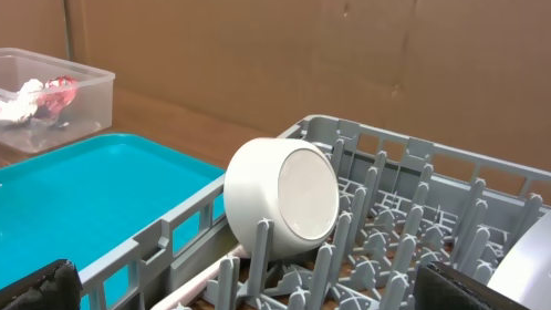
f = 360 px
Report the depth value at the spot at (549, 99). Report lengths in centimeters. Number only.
49.7
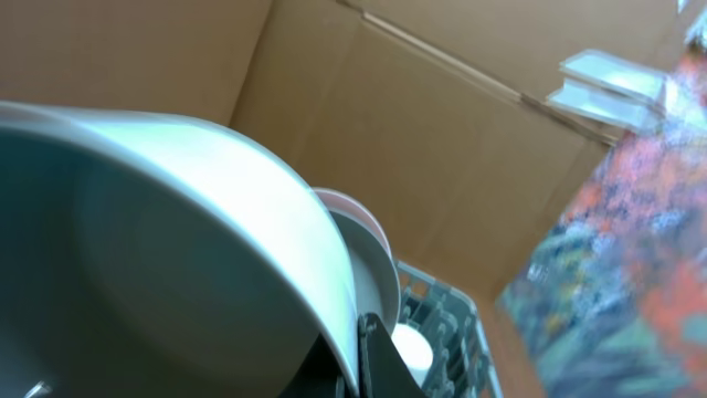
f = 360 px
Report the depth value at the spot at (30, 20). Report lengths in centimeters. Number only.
34.4
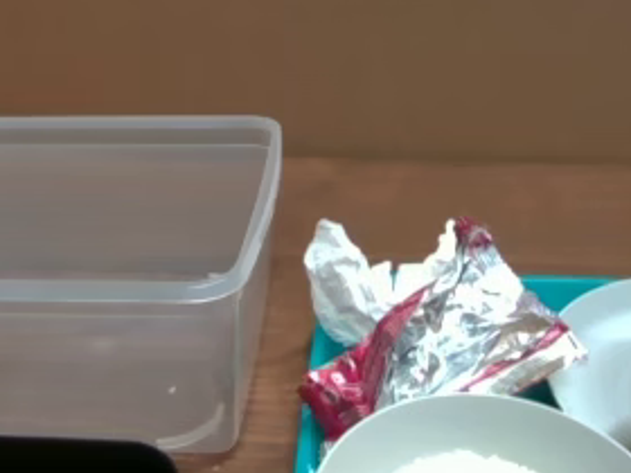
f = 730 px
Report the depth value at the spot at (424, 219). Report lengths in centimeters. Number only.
52.7
